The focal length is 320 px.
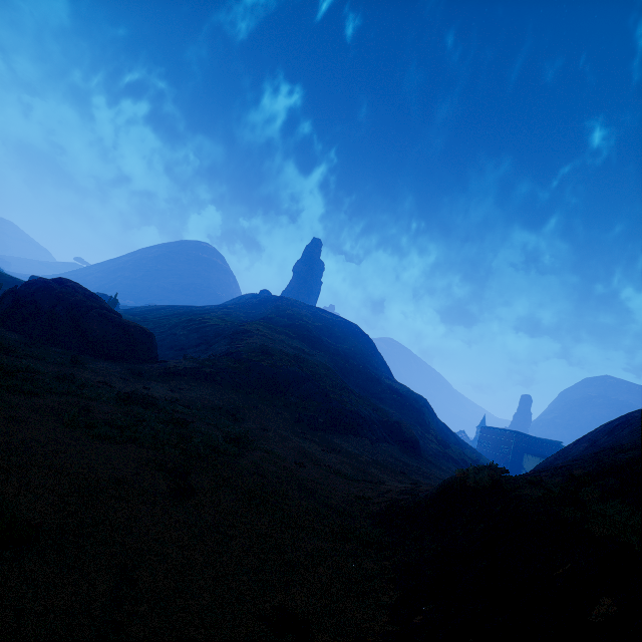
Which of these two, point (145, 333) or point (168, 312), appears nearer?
point (145, 333)

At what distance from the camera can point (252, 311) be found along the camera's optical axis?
2948 inches

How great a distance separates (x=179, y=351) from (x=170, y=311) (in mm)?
26630

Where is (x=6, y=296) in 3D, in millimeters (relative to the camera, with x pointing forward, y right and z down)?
(23641, -23160, -1810)

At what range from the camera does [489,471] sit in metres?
7.55

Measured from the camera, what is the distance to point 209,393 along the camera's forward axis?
22.7m

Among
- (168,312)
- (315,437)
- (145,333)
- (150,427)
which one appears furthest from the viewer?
(168,312)

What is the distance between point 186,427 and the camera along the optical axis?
1212 centimetres

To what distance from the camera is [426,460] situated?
35344 millimetres

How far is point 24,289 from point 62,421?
2247 centimetres

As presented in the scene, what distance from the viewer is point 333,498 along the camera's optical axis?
32.9ft

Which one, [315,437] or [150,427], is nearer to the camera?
[150,427]

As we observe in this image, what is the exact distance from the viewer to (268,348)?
3684 cm

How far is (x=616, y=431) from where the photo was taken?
2308 cm

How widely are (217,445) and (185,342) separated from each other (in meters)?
39.2

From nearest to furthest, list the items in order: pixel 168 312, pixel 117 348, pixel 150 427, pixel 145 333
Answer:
1. pixel 150 427
2. pixel 117 348
3. pixel 145 333
4. pixel 168 312

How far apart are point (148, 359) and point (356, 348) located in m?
47.8

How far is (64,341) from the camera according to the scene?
2292cm

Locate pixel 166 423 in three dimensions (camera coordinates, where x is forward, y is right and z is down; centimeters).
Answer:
(1190, -574, 381)

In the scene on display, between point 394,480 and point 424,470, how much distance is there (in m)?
13.2

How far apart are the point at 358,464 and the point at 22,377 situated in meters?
15.7

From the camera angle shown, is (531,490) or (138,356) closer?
(531,490)

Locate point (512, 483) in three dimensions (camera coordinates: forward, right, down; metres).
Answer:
(7.14, 4.25, 3.61)
